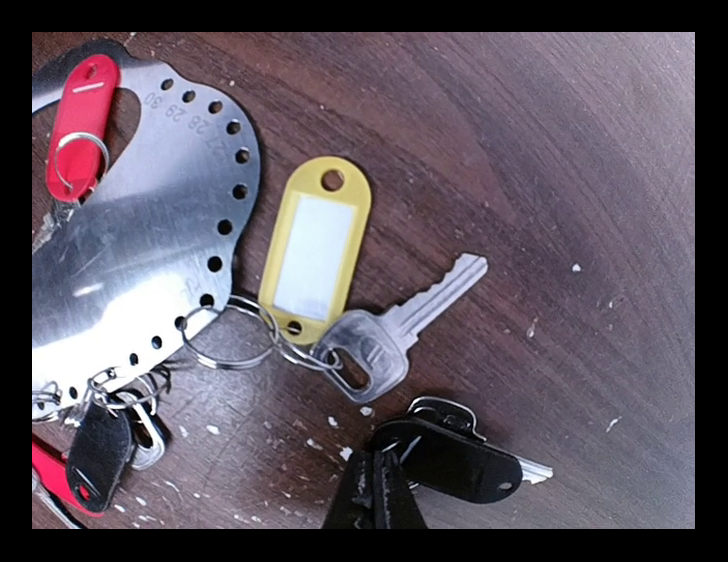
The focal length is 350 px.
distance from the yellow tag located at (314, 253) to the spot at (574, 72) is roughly 10.9cm
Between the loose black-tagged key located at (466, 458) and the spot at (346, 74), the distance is 11.4cm.
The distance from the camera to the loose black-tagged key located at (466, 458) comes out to 9.0cm.
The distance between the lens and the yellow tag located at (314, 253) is 8.7cm.
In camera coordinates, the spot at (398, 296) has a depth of 9.3cm.
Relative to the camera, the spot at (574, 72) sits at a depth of 9.5cm.
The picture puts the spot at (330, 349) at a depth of 9.0cm.
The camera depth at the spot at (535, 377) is 10.0cm.
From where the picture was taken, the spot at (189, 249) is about 8.3cm away.
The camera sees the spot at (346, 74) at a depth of 8.7cm.
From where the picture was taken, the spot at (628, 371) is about 10.5cm away.
